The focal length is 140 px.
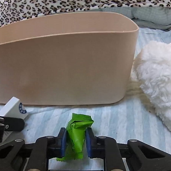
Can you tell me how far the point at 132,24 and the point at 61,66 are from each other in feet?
0.410

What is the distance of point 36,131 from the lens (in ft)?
0.608

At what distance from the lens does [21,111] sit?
18.6 centimetres

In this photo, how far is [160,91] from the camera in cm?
16.5

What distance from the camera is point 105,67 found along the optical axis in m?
0.171

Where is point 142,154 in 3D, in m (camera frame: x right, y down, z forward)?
(0.033, 0.038, 0.069)

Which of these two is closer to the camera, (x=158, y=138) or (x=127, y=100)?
(x=158, y=138)

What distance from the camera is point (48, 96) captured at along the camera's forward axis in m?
0.201

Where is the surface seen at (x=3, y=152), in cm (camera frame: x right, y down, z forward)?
(-5.2, 4.2, 7.1)

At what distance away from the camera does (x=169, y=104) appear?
0.525 feet

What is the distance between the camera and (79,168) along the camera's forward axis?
145mm

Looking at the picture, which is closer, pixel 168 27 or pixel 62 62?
pixel 62 62

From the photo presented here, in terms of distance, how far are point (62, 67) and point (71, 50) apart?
0.96 inches

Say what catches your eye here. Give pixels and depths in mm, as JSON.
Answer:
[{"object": "green snack packet", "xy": [78, 136], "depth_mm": 122}, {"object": "teal pillow", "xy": [153, 15], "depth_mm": 540}]

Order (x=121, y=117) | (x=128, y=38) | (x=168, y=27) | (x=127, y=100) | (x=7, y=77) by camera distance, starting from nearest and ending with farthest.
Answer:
(x=128, y=38)
(x=7, y=77)
(x=121, y=117)
(x=127, y=100)
(x=168, y=27)

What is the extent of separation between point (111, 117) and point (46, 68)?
0.375 feet

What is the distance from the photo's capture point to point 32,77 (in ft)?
0.583

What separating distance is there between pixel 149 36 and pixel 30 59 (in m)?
0.486
